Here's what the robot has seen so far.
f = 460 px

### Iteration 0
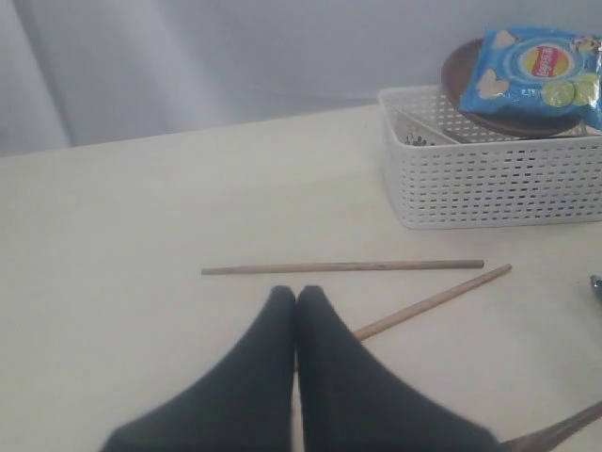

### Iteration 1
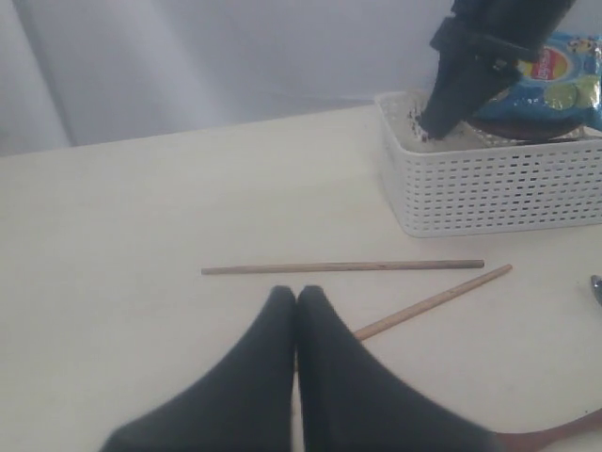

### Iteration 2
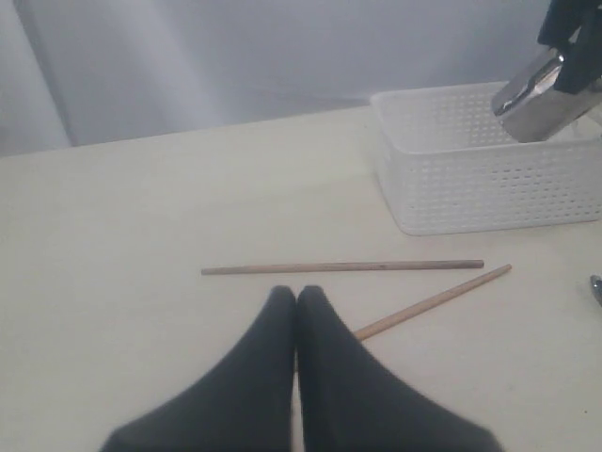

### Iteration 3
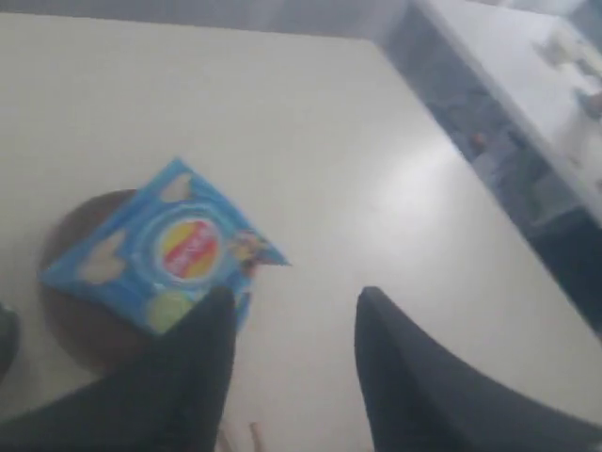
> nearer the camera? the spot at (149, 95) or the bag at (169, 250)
the bag at (169, 250)
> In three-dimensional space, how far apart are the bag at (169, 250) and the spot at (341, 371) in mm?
186 millimeters
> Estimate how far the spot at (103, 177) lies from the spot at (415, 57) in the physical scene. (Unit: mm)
928 millimeters
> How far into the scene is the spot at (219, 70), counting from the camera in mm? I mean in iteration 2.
660 millimeters
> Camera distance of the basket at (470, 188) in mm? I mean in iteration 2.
387 millimeters
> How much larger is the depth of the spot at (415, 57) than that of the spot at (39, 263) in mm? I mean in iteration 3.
808 millimeters
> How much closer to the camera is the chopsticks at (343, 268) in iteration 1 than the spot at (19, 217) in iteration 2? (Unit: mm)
83 millimeters
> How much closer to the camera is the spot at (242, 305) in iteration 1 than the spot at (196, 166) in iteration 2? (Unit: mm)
179 millimeters
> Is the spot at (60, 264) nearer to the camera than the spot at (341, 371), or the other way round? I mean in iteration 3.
the spot at (60, 264)
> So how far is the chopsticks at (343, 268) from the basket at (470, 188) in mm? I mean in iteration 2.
125 millimeters
